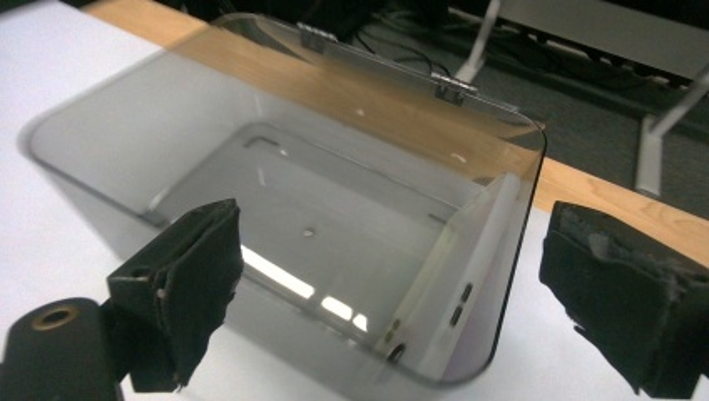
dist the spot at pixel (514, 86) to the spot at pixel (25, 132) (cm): 178.1
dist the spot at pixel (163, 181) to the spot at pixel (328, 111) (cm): 13.9
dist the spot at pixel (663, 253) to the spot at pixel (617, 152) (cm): 168.4
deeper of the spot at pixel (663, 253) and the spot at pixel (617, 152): spot at pixel (617, 152)
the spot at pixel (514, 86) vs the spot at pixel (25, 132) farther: spot at pixel (514, 86)
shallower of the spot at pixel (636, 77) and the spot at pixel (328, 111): spot at pixel (328, 111)
